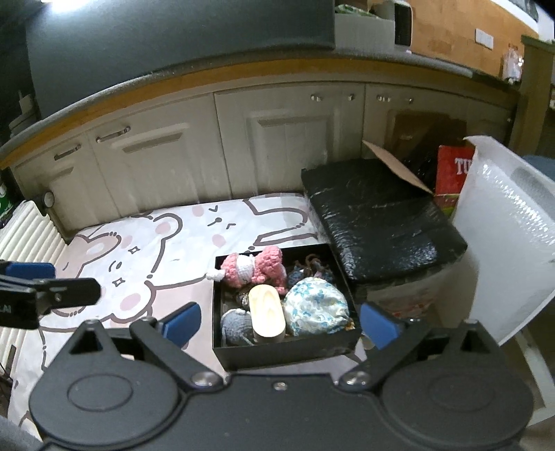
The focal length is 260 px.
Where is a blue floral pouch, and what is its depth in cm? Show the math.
Pixel: (315, 307)
Endpoints: (283, 311), (346, 301)
Size in the image = √((346 − 283)² + (311 − 301)²) = 64 px
Actual size ≈ 8.9 cm
Depth = focal length × actual size ÷ size in the image = 260 × 8.9 ÷ 64 = 36.2 cm
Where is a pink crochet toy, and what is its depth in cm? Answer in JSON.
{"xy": [239, 270], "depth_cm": 39.1}
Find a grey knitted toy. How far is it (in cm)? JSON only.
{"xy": [236, 323], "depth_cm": 34.3}
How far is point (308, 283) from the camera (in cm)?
37.4
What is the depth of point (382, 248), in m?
0.408
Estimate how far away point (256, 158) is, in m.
0.616
